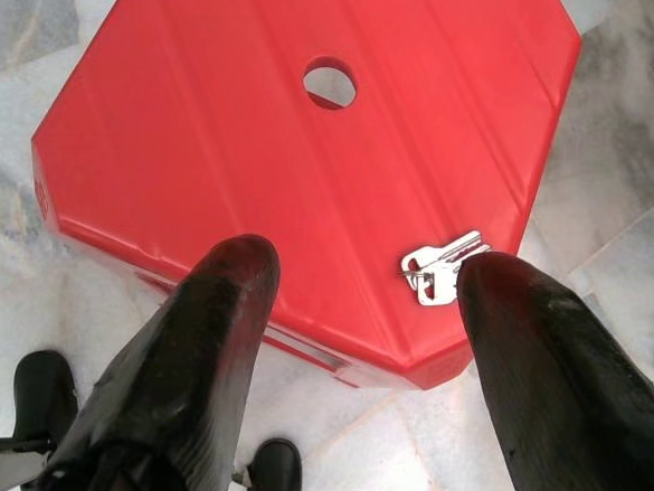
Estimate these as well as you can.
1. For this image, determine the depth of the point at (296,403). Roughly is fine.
0.62 m
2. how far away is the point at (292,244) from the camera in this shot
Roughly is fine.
0.24 m
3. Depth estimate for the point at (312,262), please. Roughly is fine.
0.24 m
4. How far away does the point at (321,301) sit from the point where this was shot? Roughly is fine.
0.23 m
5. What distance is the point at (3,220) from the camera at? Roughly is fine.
0.64 m
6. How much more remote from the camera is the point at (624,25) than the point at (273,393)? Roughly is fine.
0.17 m
